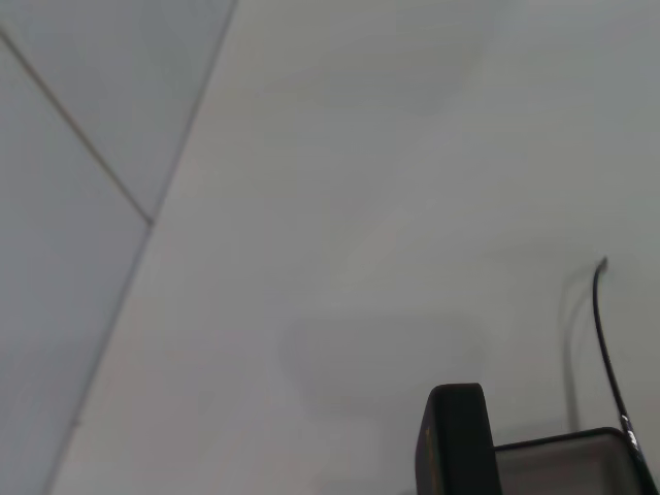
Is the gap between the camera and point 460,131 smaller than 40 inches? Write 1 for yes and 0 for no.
1

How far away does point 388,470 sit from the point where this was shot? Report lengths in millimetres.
300

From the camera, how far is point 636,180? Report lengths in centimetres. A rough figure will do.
35

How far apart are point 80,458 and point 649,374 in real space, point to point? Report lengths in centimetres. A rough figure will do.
30

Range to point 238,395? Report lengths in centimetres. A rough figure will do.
35

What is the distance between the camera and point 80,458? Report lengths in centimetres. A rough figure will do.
35

